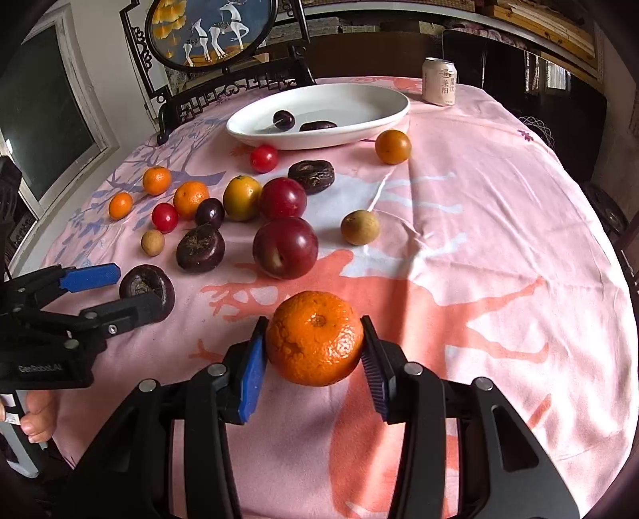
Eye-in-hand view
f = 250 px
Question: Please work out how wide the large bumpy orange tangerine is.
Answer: About 4.0 cm

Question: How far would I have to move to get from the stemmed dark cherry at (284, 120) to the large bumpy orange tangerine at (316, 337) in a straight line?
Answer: About 29.5 cm

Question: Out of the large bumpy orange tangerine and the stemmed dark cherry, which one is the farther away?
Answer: The stemmed dark cherry

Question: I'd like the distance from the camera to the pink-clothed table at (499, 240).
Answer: About 14.8 cm

